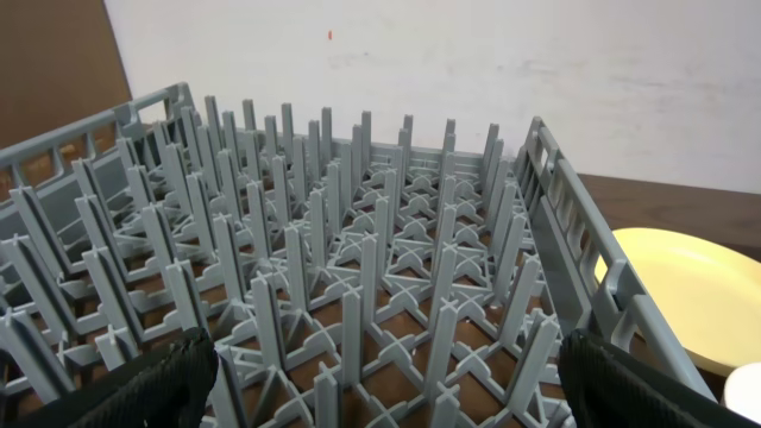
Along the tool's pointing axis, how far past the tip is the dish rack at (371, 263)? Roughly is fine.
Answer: 6 in forward.
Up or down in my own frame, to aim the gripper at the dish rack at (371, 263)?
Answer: Down.
